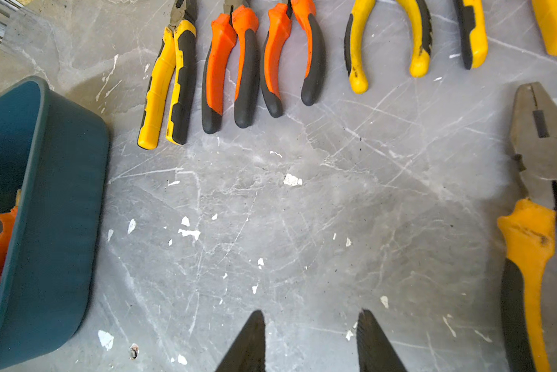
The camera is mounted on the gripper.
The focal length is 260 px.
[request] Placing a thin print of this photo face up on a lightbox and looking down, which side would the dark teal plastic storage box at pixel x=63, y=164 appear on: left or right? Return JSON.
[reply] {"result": "left"}
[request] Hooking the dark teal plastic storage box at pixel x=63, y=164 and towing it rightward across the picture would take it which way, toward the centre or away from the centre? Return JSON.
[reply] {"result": "toward the centre"}
